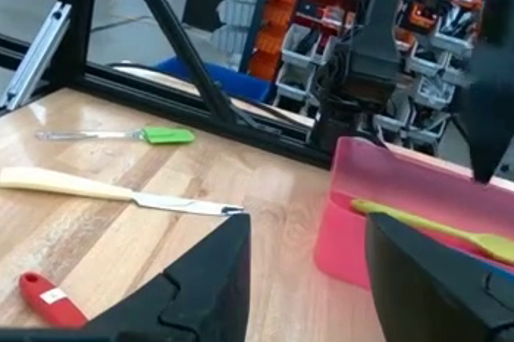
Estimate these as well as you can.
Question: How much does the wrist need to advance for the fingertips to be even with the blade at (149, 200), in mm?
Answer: 294 millimetres

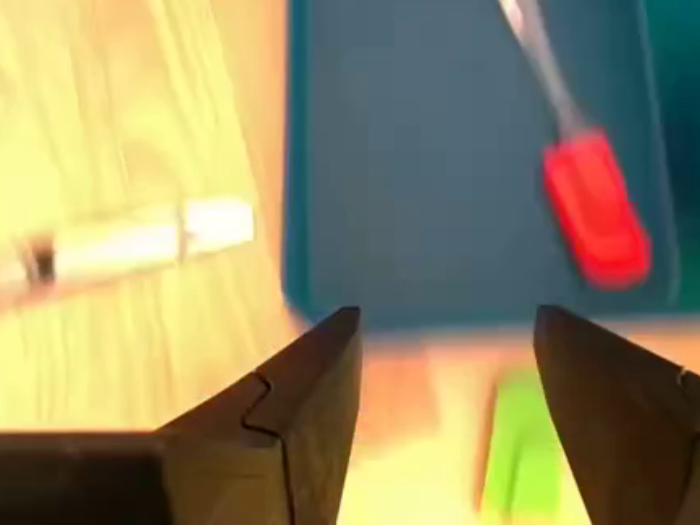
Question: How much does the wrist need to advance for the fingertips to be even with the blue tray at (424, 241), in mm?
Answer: 111 millimetres

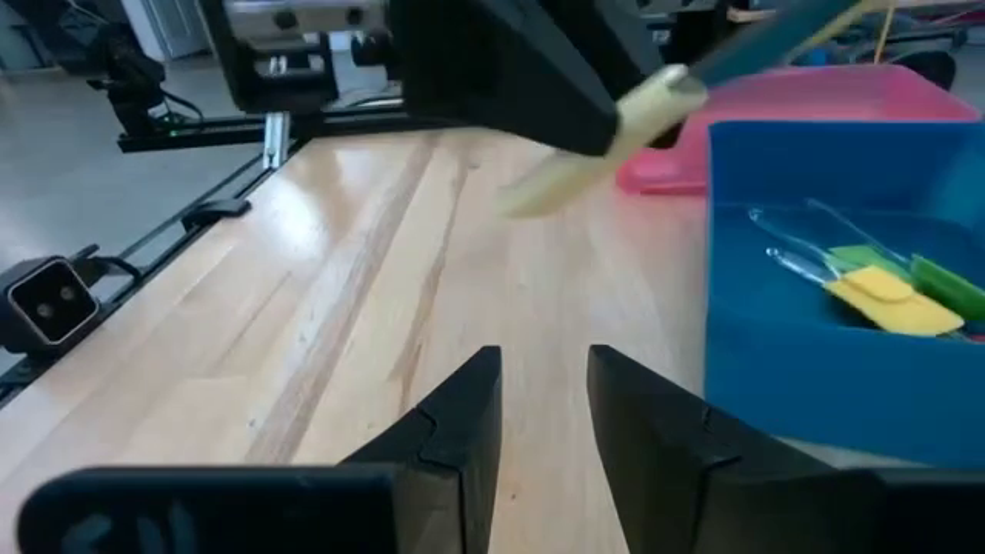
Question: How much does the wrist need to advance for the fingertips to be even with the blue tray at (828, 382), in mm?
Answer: 70 millimetres

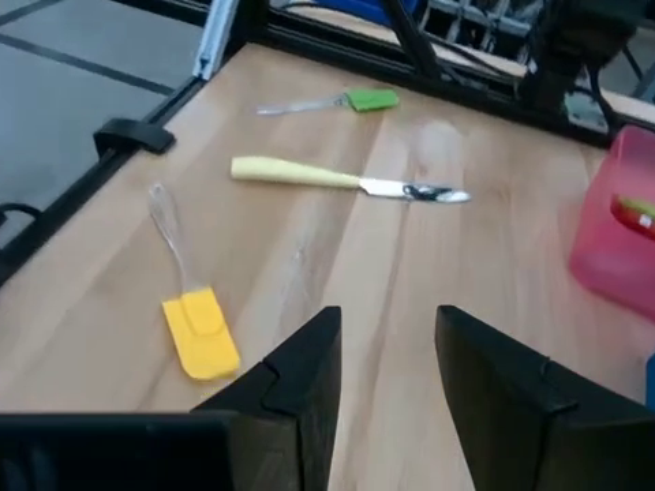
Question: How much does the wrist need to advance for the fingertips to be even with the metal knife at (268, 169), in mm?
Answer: 267 millimetres

